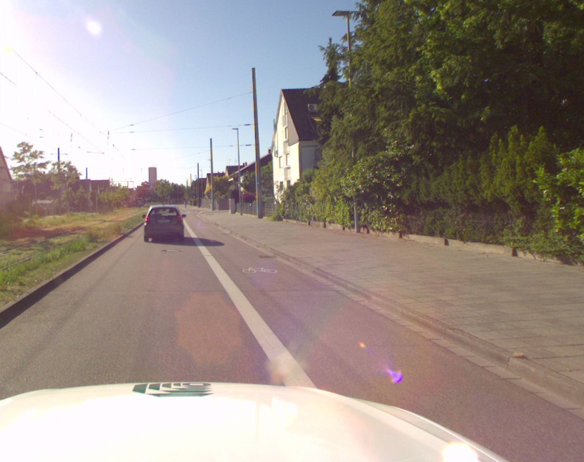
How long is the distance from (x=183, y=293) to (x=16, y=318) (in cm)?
288

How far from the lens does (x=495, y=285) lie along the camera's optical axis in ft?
27.8

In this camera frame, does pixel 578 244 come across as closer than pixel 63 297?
No

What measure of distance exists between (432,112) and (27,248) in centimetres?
1364

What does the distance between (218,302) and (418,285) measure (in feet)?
10.9

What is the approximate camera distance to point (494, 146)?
12.1 metres

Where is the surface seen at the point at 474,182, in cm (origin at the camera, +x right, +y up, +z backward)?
(400, 115, -1254)

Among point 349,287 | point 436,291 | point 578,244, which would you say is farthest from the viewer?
point 578,244

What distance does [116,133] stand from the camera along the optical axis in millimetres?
35953

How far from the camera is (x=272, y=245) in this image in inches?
642

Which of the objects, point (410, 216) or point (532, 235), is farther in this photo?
point (410, 216)

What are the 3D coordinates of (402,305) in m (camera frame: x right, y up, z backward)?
(1.39, -0.99, -7.24)

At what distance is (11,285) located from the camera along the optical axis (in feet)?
25.3

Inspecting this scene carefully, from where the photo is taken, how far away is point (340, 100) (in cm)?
1925

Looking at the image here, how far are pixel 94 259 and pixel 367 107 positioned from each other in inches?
339

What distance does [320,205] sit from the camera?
82.5 feet

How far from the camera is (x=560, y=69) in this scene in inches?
505

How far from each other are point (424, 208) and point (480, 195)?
125 inches

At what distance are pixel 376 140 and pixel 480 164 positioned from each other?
5601 mm

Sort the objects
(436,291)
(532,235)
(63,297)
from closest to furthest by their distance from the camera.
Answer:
(63,297)
(436,291)
(532,235)

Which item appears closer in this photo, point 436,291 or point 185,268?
point 436,291

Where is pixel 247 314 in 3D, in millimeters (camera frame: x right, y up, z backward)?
(-662, -1134, -6700)

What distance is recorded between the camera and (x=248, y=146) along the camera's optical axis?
38.6 m
